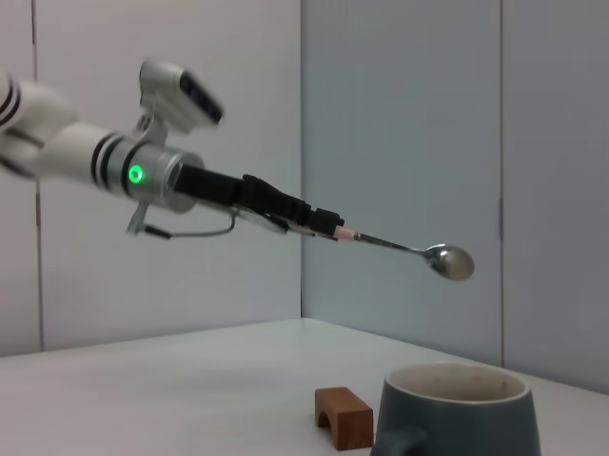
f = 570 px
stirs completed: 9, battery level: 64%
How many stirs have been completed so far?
9 stirs have been completed so far.

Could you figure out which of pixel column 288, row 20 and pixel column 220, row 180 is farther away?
pixel column 288, row 20

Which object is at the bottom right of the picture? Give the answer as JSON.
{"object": "mug"}

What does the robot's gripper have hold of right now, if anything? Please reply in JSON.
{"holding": "spoon"}

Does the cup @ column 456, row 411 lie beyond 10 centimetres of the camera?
yes

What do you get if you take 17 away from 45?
It's 28

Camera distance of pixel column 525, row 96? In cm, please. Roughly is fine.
65

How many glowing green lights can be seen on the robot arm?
Just one

